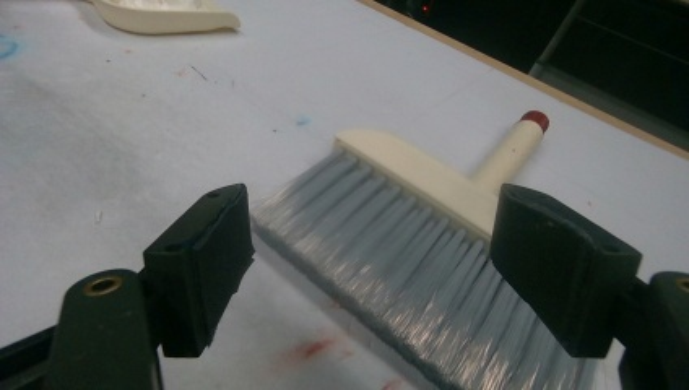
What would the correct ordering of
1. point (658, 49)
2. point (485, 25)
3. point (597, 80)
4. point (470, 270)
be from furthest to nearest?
point (485, 25), point (597, 80), point (658, 49), point (470, 270)

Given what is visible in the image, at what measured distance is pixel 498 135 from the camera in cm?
28.7

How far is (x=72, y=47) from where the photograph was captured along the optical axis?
0.239 meters

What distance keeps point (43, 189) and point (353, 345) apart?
15.2cm

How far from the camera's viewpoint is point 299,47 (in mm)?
321

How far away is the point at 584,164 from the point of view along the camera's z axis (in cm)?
28.5

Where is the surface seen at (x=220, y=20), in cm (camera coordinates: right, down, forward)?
(-10.4, -14.8, 29.7)

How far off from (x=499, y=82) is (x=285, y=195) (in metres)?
0.300

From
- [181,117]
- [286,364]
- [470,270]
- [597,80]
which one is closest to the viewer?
[286,364]

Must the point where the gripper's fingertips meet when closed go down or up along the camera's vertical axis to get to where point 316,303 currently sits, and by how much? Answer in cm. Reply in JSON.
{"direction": "down", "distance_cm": 3.9}

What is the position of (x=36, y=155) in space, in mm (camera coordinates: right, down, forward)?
(-148, -19, 169)

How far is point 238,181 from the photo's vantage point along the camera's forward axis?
18.7 cm

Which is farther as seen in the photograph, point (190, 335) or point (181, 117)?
point (181, 117)

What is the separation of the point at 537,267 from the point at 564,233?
12 millimetres

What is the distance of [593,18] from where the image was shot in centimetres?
127.8

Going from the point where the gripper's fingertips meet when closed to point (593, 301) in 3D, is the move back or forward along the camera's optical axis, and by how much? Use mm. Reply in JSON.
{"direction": "back", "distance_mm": 45}

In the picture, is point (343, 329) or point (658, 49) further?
point (658, 49)

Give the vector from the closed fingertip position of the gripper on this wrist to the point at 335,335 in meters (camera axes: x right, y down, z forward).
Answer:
(-0.012, 0.049, 0.027)

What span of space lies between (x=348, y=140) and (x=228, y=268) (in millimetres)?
133

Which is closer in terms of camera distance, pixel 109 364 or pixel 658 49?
pixel 109 364

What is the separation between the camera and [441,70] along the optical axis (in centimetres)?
35.8

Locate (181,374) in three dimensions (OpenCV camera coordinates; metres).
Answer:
(-0.055, 0.061, 0.118)

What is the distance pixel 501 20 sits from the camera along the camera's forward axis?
1539mm

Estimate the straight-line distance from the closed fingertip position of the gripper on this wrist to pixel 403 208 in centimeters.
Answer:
7.3

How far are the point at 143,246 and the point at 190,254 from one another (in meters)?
0.098

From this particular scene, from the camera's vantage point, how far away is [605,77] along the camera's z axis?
4.389 ft

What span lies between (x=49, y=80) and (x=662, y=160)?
0.485 meters
